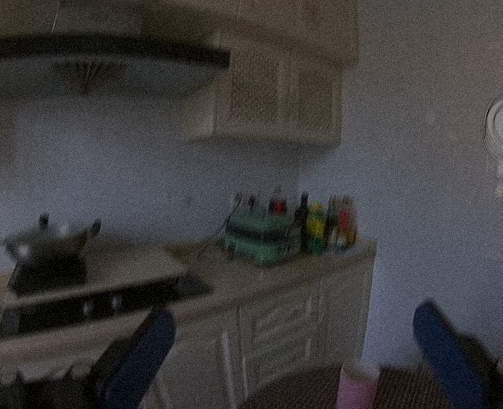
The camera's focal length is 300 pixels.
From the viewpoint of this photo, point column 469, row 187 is 0.99 m away.
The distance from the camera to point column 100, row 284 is 0.81 m.
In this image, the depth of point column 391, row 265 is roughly 1.32 m.
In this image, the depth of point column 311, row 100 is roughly 1.38 m.
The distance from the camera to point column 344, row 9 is 1.28 m.
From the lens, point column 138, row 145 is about 1.25 m away.
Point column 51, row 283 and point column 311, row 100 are 1.33 m apart.
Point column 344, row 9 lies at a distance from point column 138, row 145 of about 1.24 m.
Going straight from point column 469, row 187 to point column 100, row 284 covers 1.41 m.
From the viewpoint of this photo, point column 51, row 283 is 0.73 m away.
